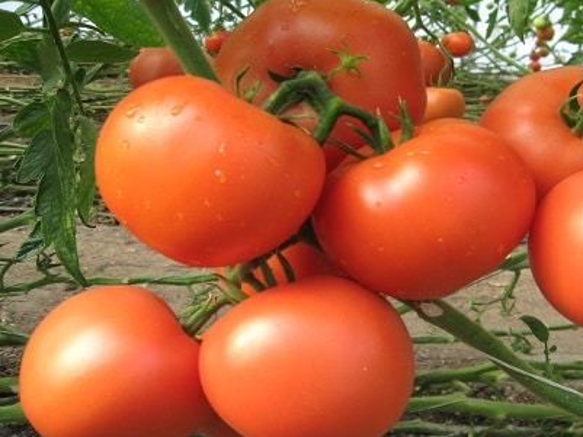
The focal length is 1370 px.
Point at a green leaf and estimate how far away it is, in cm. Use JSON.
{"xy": [112, 9], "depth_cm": 70.0}
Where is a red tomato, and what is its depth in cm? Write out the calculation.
Position in the image: (205, 172)
Opposite edges: (98, 140), (313, 206)
Size in pixels = sqrt((313 - 98)^2 + (206 - 140)^2) = 225 px
Actual size ≈ 8.4 cm
Distance = focal length * actual size / size in pixels = 1370 * 8.4 / 225 = 51.1 cm
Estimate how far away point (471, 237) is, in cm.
53.4
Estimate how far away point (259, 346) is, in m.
0.53
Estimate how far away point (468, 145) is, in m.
0.54
